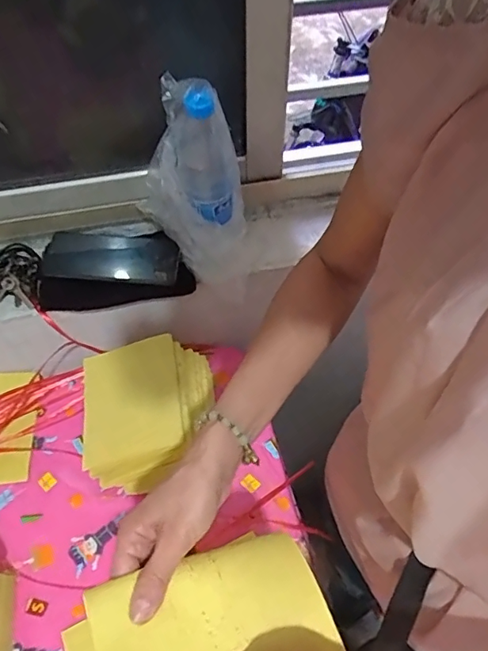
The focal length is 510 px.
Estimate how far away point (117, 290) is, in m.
0.66
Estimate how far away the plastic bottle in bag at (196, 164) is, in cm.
62.2
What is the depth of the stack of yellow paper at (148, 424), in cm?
64.8
